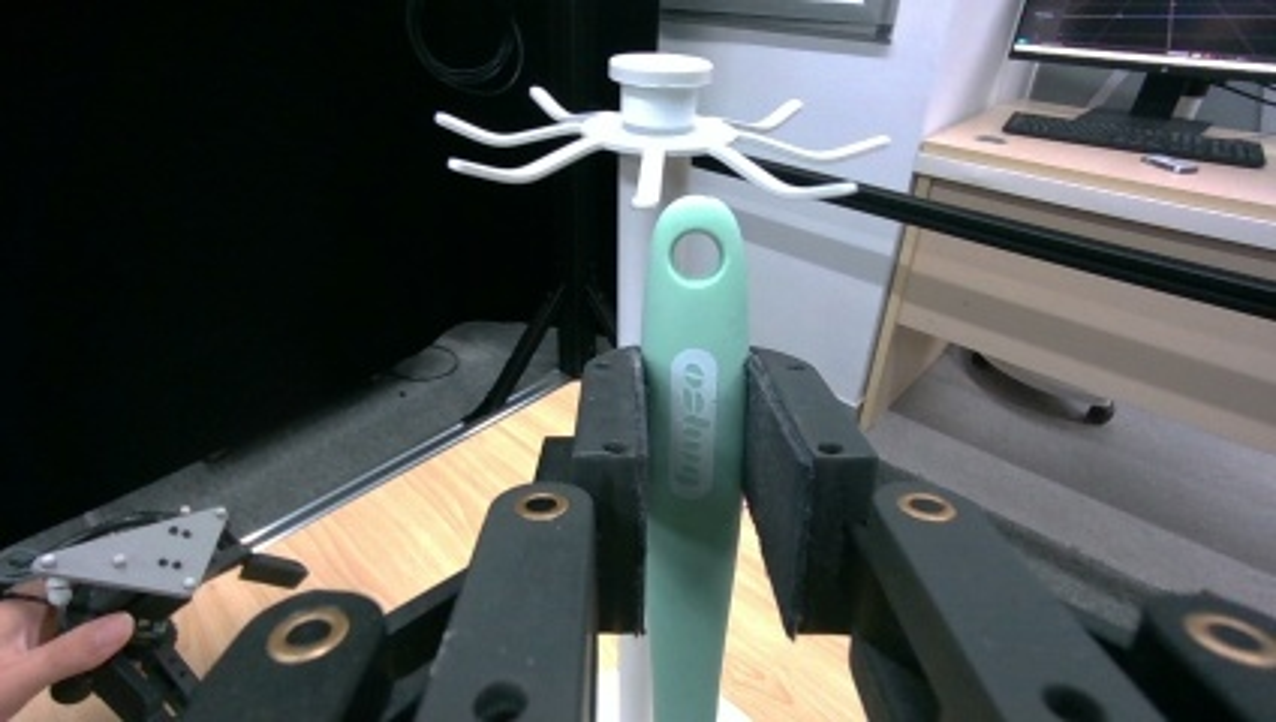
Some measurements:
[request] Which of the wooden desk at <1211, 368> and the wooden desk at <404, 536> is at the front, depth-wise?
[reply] the wooden desk at <404, 536>
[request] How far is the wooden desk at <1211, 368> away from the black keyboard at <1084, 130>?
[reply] 19.9 inches
